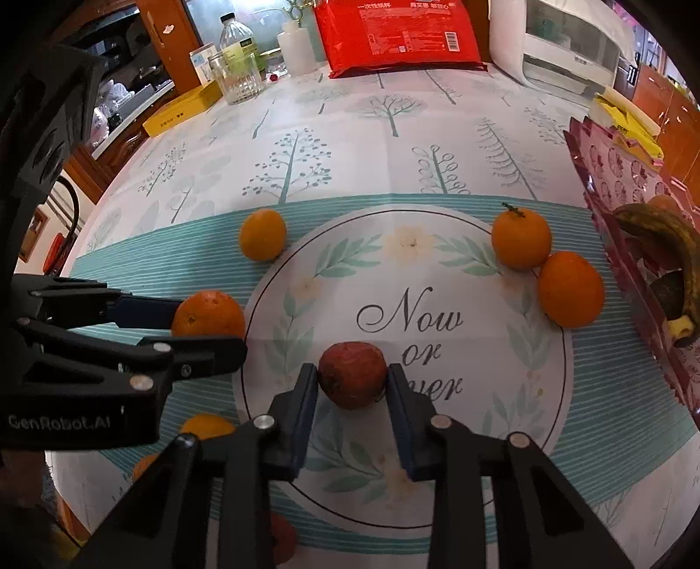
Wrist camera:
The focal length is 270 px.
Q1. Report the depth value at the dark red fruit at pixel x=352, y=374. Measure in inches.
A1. 4.1 inches.

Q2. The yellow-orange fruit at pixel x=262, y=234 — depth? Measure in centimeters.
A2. 15.7 centimeters.

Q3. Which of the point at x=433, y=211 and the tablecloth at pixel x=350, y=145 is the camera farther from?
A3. The tablecloth at pixel x=350, y=145.

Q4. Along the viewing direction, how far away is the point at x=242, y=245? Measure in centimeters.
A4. 16.1 centimeters.

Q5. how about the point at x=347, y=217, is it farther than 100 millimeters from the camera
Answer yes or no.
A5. Yes.

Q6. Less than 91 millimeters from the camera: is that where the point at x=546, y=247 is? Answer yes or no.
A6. No.

